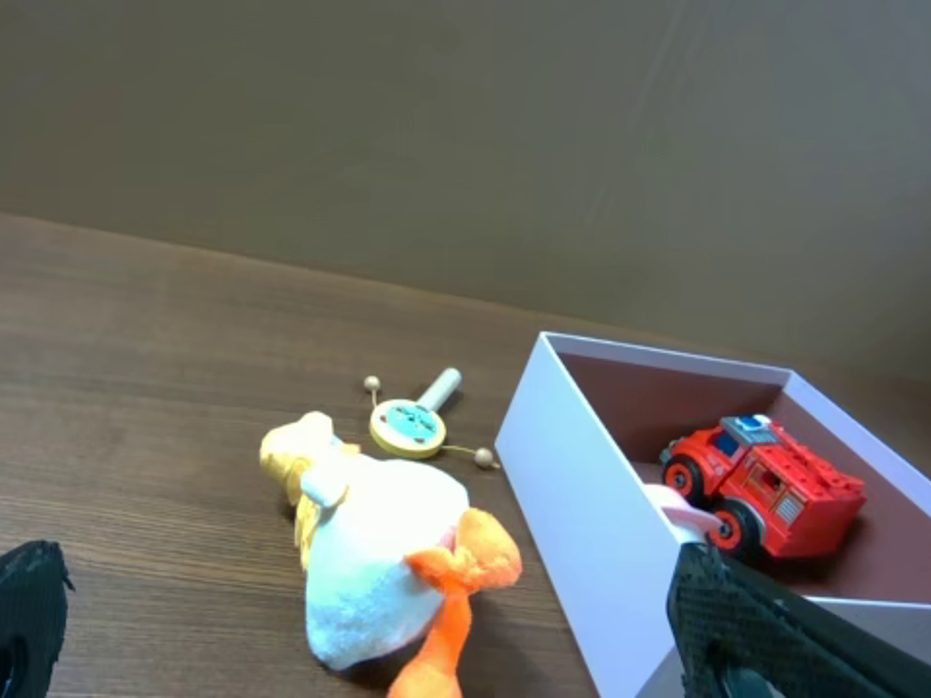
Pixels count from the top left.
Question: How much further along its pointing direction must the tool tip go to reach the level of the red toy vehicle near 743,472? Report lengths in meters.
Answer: 0.236 m.

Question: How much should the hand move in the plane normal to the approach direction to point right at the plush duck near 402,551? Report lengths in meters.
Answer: Right: 0.012 m; down: 0.100 m.

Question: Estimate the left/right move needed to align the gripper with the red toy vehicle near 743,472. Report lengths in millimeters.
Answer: Right: 224 mm.

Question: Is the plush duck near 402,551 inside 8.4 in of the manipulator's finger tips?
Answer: Yes.

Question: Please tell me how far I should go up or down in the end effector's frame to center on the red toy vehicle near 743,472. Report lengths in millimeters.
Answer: Down: 160 mm.

